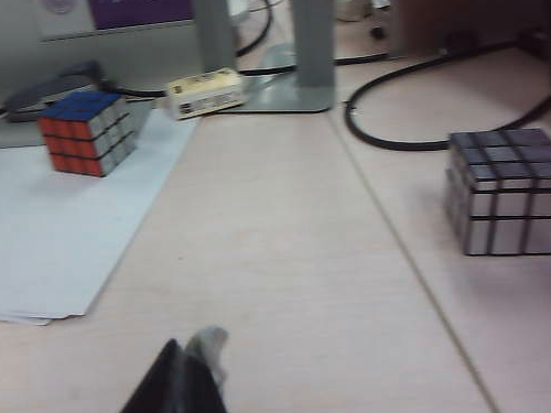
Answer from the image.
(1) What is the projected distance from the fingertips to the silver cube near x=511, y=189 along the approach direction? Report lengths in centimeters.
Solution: 16.6
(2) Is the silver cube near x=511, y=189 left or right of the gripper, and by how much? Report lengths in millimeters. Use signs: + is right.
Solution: +161
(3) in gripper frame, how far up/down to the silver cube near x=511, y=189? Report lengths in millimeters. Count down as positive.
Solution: +81
